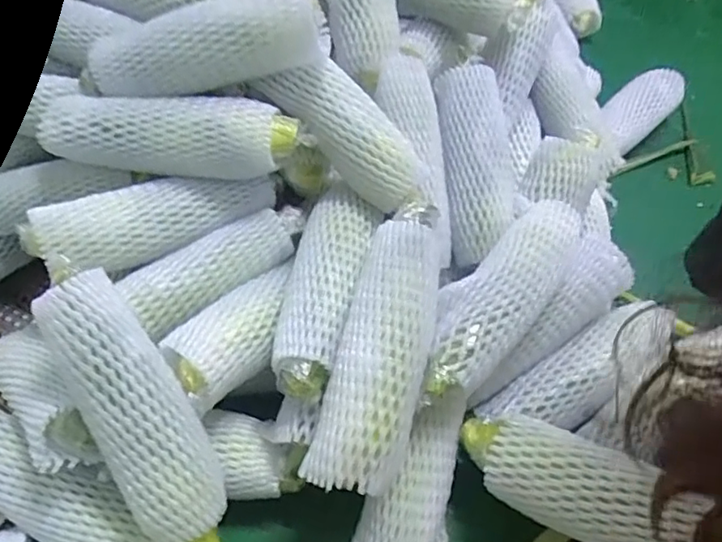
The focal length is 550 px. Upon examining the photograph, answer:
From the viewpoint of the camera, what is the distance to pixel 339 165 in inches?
20.03

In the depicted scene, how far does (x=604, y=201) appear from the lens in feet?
2.156

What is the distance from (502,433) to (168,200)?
1.132ft

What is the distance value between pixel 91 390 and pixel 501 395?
34.1 cm

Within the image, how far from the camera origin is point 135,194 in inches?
19.16

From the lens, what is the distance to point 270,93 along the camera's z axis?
510 mm

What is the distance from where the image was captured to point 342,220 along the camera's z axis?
0.501m

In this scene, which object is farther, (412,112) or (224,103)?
(412,112)

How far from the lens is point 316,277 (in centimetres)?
46.1

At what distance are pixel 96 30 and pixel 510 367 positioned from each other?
0.518 metres

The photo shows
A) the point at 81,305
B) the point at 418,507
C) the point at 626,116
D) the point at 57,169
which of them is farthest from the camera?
the point at 626,116

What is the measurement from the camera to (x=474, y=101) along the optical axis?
0.563 metres

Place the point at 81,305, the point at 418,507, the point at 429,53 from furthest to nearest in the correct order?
the point at 429,53, the point at 418,507, the point at 81,305

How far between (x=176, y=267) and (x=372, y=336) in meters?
0.190

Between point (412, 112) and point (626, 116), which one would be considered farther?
point (626, 116)

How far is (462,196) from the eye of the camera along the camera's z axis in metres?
0.545

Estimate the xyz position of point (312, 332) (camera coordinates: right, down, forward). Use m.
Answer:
(-0.038, 0.048, 0.433)

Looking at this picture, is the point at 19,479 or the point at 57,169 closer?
the point at 19,479

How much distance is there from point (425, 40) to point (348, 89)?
0.147 metres

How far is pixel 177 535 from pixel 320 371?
0.153 meters

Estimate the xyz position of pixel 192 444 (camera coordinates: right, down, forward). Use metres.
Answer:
(-0.124, 0.127, 0.407)

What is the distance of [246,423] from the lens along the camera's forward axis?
0.484 metres

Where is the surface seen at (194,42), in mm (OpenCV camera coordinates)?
(-140, -193, 468)
